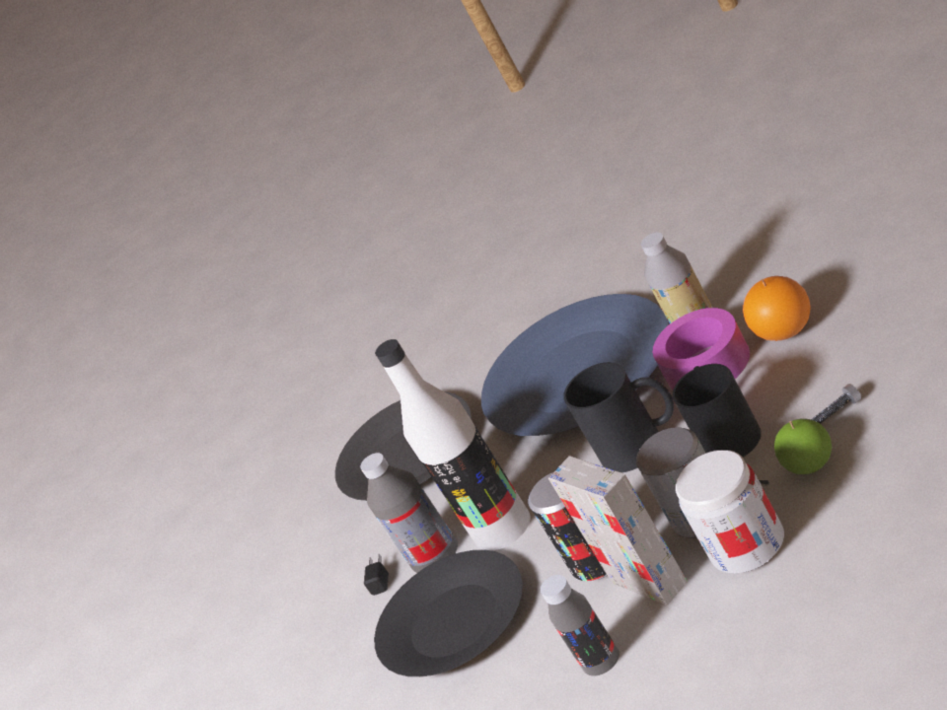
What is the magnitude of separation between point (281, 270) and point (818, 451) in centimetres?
123.4

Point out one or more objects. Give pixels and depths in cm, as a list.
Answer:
- bottle (579, 626): 202.0 cm
- mug (614, 413): 225.2 cm

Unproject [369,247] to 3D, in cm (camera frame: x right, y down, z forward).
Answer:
(-16.5, -17.1, 302.9)

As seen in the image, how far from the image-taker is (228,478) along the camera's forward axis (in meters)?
2.704

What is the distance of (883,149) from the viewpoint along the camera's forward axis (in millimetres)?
2569

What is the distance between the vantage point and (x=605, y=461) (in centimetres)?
230.7

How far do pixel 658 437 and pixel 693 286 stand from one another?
334 mm

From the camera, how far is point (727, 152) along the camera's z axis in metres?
2.747

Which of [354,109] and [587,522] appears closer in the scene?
[587,522]

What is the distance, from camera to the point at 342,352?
2.821 m

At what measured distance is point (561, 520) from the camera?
212.1 cm

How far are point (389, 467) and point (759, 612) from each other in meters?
0.497

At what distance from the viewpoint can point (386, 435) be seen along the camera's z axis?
8.495ft

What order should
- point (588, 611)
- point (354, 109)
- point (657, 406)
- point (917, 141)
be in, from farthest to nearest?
point (354, 109), point (917, 141), point (657, 406), point (588, 611)

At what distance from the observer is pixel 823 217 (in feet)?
8.249

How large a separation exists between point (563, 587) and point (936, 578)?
0.381 metres

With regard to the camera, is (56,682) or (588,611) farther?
(56,682)

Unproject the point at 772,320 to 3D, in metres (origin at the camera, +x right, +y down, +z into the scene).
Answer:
(0.362, -0.041, 2.311)
